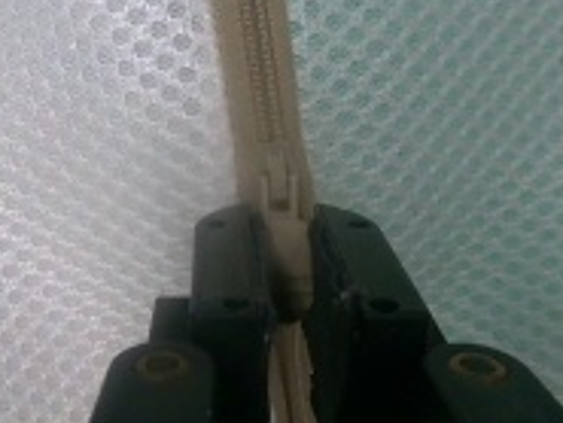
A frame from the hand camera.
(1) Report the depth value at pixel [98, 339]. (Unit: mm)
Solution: 139
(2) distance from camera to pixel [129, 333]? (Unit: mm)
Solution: 139
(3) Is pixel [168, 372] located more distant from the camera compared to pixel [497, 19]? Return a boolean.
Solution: False
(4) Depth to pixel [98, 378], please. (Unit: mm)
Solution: 140
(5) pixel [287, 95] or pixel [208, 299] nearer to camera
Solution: pixel [208, 299]
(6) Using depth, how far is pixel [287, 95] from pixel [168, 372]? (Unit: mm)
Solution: 63
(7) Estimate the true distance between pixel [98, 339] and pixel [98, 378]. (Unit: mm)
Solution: 9
